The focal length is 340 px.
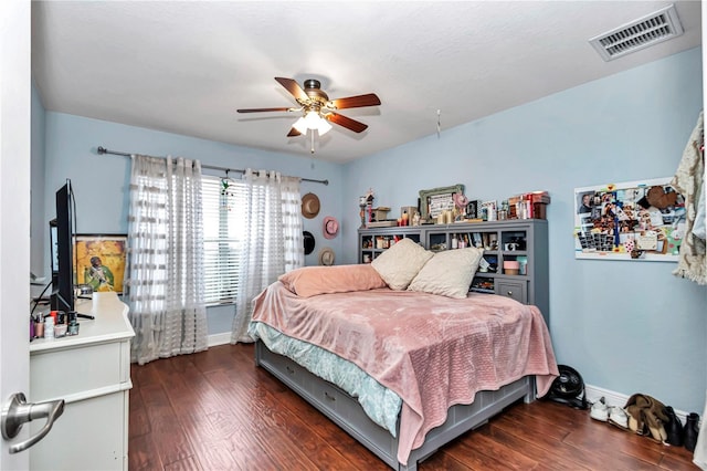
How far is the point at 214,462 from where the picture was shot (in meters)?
1.93

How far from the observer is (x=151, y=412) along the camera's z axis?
8.13 ft

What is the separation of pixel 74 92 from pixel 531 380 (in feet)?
14.6

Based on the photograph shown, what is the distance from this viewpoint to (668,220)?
228cm

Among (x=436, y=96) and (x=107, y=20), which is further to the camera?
(x=436, y=96)

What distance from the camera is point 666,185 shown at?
2.29 metres

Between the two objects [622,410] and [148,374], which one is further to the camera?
[148,374]

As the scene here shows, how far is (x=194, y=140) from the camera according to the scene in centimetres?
410

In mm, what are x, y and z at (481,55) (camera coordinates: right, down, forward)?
(867, -1220, 2281)

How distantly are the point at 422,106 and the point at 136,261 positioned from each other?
3.33 m

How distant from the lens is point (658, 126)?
234 cm

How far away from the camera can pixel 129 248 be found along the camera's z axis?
142 inches

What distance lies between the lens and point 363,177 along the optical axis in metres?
4.95

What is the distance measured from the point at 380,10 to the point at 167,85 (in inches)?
74.2

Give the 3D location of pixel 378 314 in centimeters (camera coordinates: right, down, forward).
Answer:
(16, 52, 221)

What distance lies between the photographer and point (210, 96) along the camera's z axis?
292 centimetres

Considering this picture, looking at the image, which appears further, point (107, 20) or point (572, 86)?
point (572, 86)

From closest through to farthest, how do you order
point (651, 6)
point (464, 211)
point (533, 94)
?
point (651, 6), point (533, 94), point (464, 211)

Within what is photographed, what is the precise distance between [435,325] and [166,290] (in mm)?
3106

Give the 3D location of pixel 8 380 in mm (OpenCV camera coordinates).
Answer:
(-619, 260, 602)

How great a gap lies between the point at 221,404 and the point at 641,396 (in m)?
3.05

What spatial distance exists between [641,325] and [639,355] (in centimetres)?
22

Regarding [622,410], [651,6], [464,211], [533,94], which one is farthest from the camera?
[464,211]
